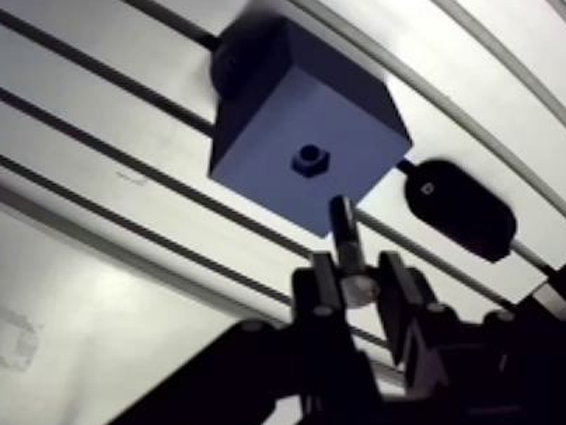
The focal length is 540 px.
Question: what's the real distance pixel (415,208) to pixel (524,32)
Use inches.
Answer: 5.5 in

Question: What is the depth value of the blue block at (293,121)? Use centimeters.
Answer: 25.0 cm

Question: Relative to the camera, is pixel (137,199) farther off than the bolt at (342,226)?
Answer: yep

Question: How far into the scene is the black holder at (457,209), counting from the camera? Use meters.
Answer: 0.350 m

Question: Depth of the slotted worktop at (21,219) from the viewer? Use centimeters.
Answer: 35.4 cm

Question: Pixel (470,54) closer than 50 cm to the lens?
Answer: yep

